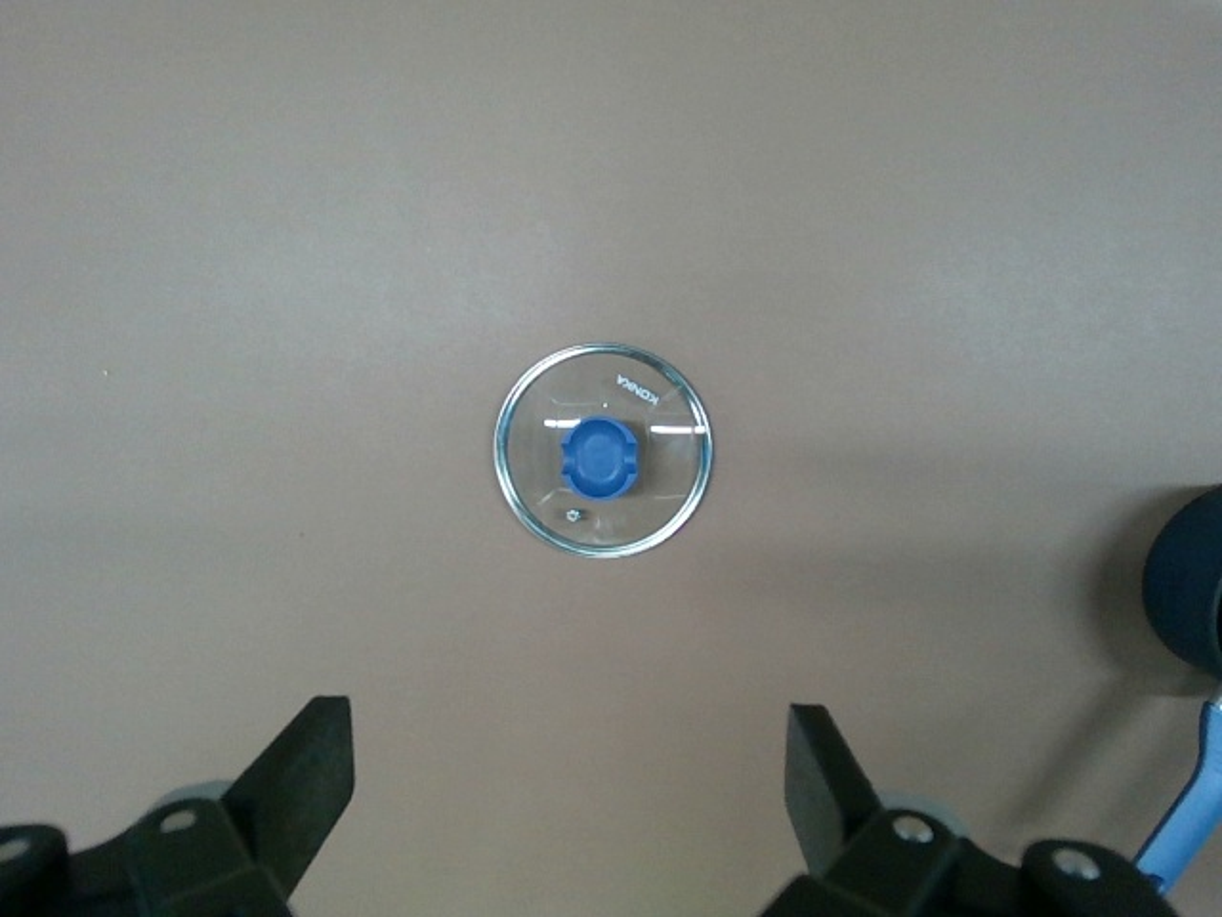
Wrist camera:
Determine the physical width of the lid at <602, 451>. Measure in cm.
17.2 centimetres.
